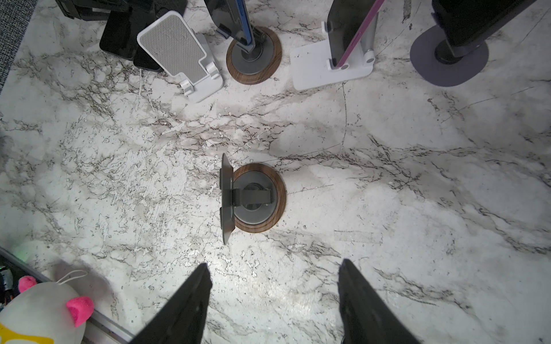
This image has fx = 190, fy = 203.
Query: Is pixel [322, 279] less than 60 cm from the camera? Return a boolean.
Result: True
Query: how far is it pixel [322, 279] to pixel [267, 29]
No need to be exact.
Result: Around 36 cm
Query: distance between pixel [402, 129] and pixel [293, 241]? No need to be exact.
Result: Around 20 cm
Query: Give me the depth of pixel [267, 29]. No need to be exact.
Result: Around 32 cm
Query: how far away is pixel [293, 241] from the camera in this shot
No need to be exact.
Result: Around 27 cm
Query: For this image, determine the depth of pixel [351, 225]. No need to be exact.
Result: Around 25 cm
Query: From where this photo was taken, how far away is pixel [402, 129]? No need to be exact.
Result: Around 25 cm
